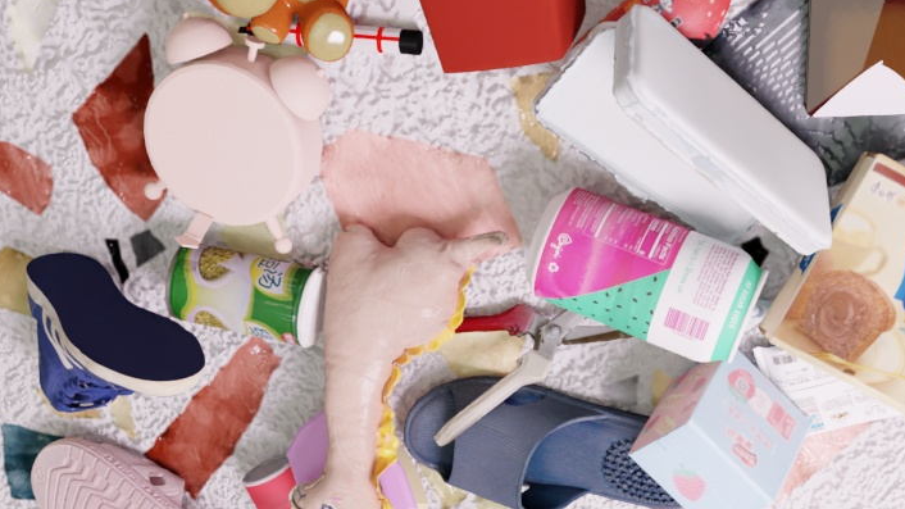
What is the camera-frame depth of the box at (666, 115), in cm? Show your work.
Opposite edges: (577, 50), (827, 247)
Physical size across the line of sight ≈ 21.5 cm
Apparent size = √((827 - 577)² + (247 - 50)²) = 318 px
Focal length ≈ 1180 px
Depth = focal length · physical size / apparent size = 1180 · 21.5 / 318 = 79.8 cm
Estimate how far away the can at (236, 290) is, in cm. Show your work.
Opposite edges: (168, 279), (322, 309)
Physical size across the line of sight ≈ 12.9 cm
Apparent size = √((322 - 168)² + (309 - 279)²) = 157 px
Depth = focal length · physical size / apparent size = 1180 · 12.9 / 157 = 97.0 cm
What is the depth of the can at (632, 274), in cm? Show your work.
Opposite edges: (536, 234), (747, 316)
Physical size across the line of sight ≈ 16.8 cm
Apparent size = √((747 - 536)² + (316 - 234)²) = 226 px
Depth = focal length · physical size / apparent size = 1180 · 16.8 / 226 = 87.7 cm
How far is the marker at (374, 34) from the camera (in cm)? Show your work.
Opposite edges: (236, 28), (423, 42)
Physical size across the line of sight ≈ 14.2 cm
Apparent size = √((423 - 236)² + (42 - 28)²) = 188 px
Depth = focal length · physical size / apparent size = 1180 · 14.2 / 188 = 89.1 cm
